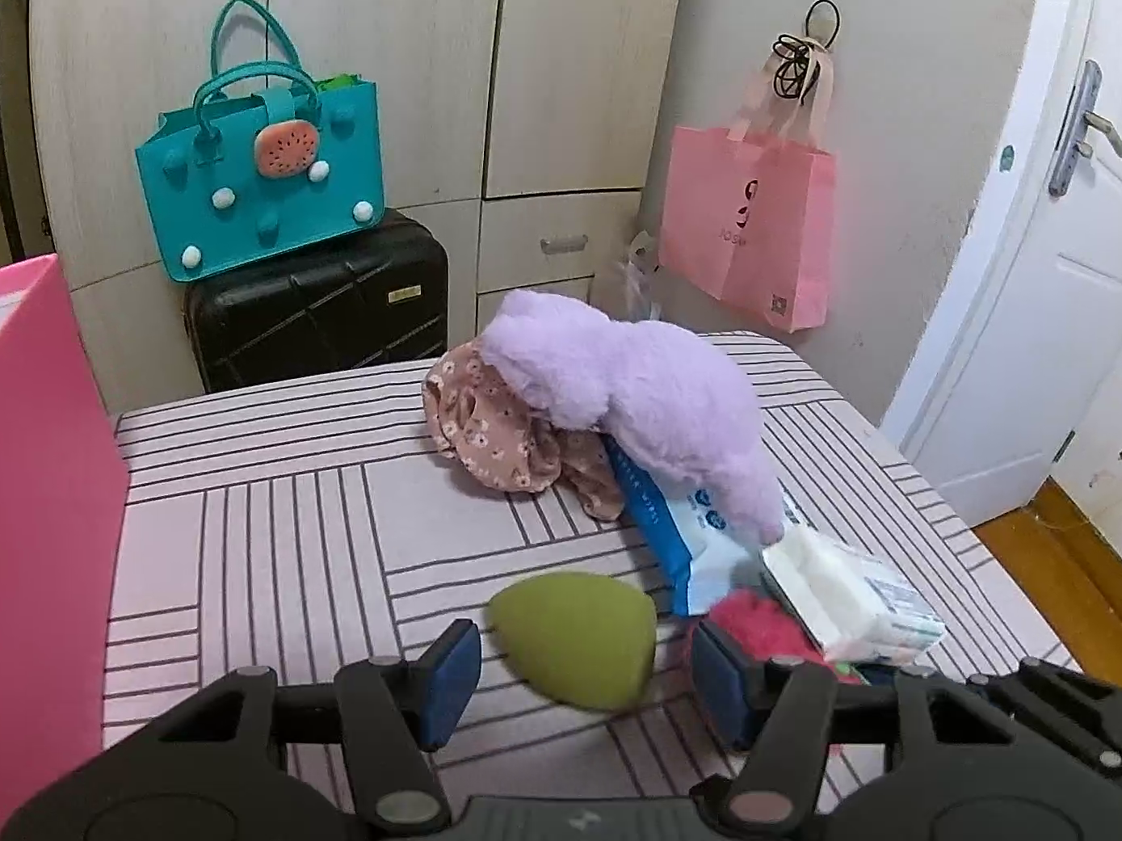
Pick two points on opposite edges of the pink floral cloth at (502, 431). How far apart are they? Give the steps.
Physical size ≈ 9.2 cm
Edges: (428, 375), (617, 518)
Size in the image = √((617 − 428)² + (518 − 375)²) = 237 px
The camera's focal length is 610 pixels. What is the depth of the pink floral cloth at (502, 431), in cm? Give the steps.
Distance = focal length × physical size / size in the image = 610 × 9.2 / 237 = 23.7 cm
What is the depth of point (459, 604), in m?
0.20
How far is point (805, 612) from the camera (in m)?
0.16
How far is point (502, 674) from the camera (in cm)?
18.8
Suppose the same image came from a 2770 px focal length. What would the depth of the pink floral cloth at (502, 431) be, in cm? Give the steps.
Distance = focal length × physical size / size in the image = 2770 × 9.2 / 237 = 107.5 cm
